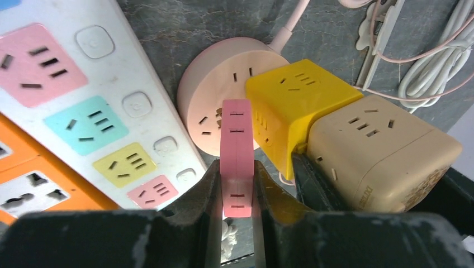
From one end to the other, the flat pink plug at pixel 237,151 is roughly 70mm.
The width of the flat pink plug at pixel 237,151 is 17mm.
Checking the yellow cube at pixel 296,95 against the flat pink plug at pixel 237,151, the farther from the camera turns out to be the yellow cube.
